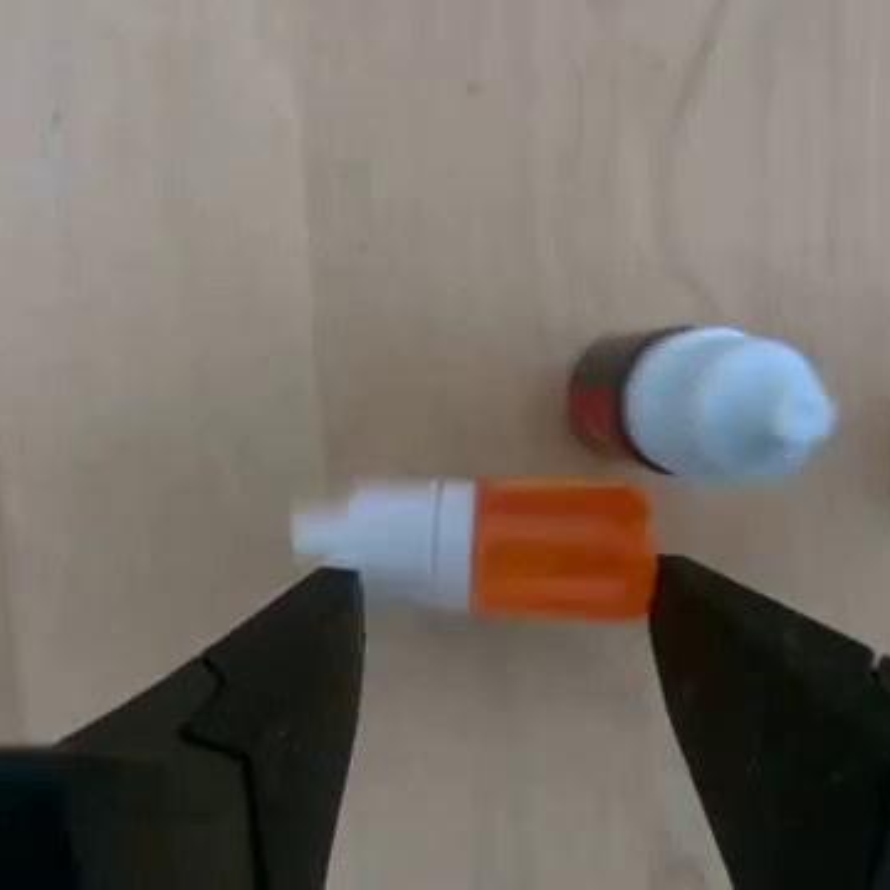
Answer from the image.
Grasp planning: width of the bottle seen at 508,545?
1.6 centimetres.
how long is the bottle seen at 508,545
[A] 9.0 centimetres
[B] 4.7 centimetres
[B]
